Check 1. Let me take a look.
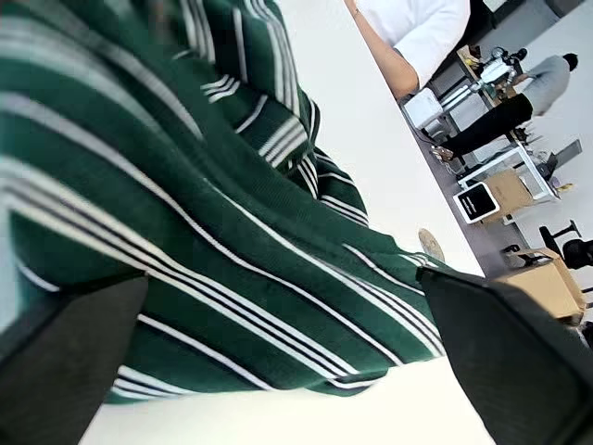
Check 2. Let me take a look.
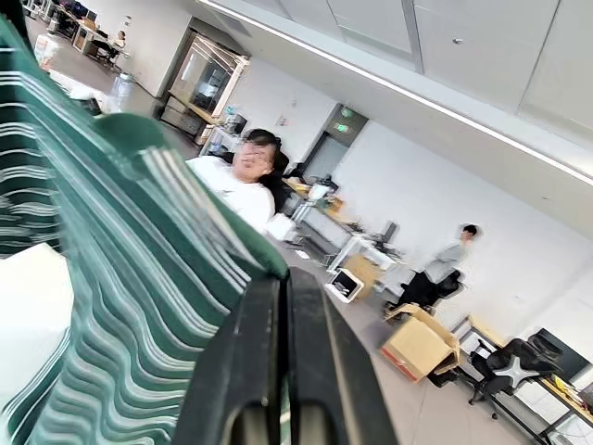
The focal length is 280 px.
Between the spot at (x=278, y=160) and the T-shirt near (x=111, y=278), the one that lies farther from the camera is the spot at (x=278, y=160).
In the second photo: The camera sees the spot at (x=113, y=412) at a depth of 5.3 in.
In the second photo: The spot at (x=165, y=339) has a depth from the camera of 4.4 in.
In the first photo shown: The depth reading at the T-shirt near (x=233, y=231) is 4.5 in.
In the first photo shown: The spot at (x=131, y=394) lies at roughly 4.0 in from the camera.
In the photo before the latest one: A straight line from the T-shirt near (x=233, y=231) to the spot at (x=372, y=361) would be 3.7 in long.
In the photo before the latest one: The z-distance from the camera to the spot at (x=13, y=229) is 3.3 in.
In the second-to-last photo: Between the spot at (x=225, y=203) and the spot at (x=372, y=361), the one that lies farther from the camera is the spot at (x=372, y=361).
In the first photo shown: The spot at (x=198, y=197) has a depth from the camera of 4.3 in.
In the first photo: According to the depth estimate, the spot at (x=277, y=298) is 4.9 in from the camera.
